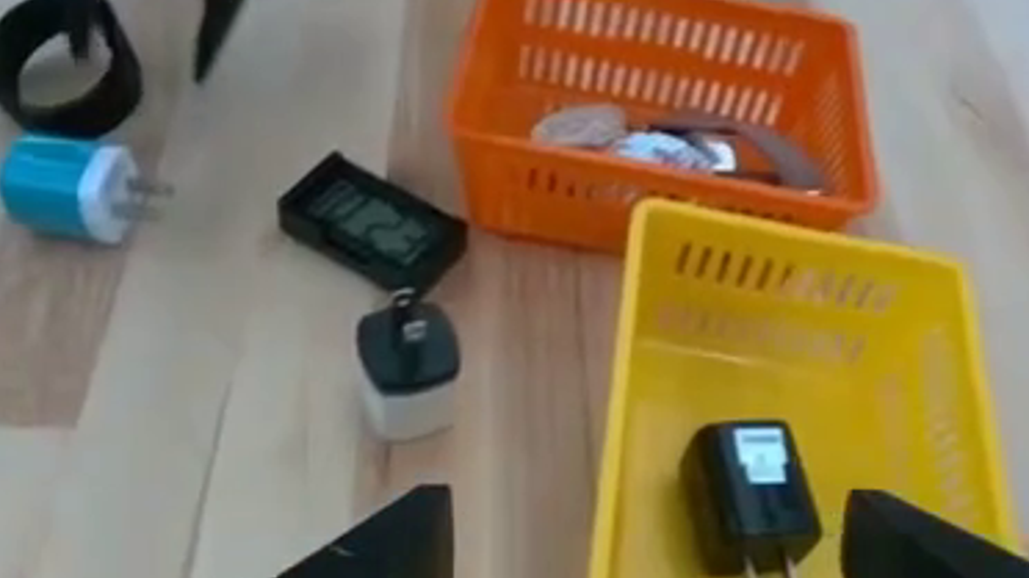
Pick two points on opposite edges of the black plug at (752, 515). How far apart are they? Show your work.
True size ≈ 3.5 cm
Edges: (696, 529), (812, 501)
Size in pixels = √((812 − 696)² + (529 − 501)²) = 119 px
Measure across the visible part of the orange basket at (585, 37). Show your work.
True size ≈ 15.2 cm
Edges: (456, 84), (873, 160)
Size in pixels = √((873 − 456)² + (160 − 84)²) = 424 px
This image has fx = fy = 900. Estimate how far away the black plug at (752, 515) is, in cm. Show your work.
Depth = focal length × true size ÷ size in pixels = 900 × 3.5 ÷ 119 = 26.5 cm
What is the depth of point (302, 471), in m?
0.283
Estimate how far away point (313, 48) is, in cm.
39.9
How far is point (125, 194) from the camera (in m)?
0.318
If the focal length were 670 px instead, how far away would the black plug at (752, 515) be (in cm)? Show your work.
Depth = focal length × true size ÷ size in pixels = 670 × 3.5 ÷ 119 = 19.7 cm
